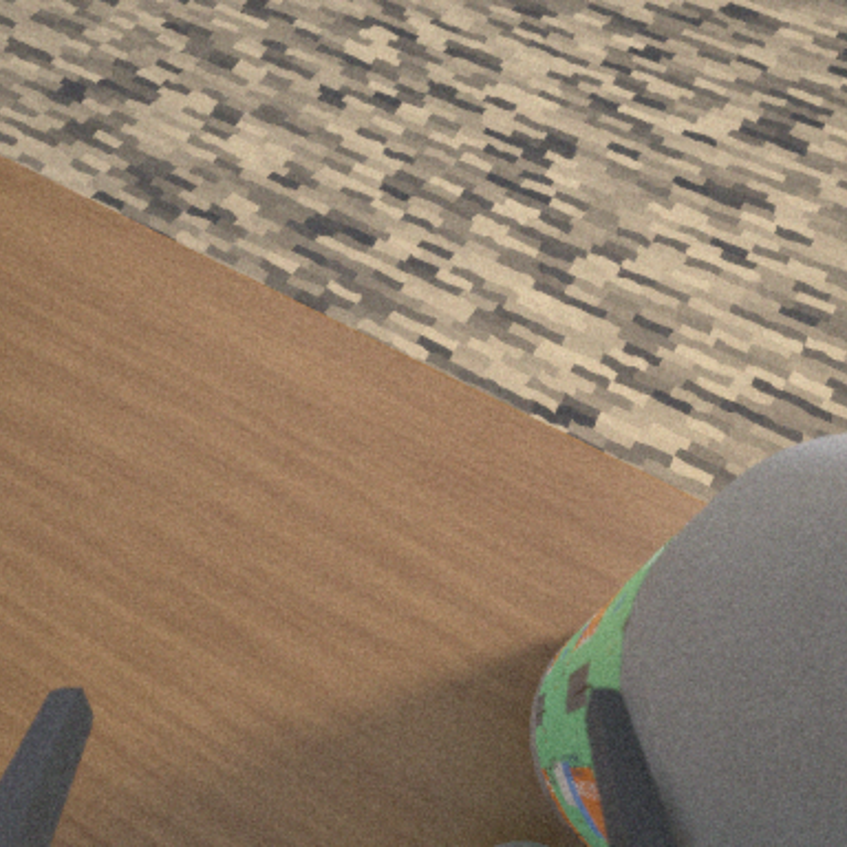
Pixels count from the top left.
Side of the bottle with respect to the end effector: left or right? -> right
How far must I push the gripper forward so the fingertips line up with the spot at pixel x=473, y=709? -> 6.5 cm
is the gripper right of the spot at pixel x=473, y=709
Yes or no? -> no
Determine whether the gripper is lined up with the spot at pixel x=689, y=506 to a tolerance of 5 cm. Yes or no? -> no
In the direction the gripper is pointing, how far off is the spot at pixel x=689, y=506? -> 11.6 cm
